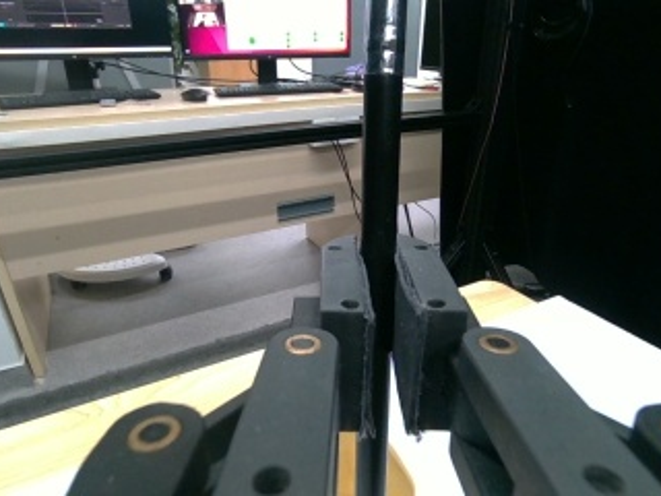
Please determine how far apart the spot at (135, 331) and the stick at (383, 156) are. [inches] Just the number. 64.2
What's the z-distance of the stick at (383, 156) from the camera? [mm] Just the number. 93
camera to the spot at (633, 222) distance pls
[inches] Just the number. 47.6
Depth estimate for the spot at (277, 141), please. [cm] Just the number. 105.2
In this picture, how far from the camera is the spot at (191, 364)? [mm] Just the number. 1382
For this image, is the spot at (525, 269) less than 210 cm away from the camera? yep
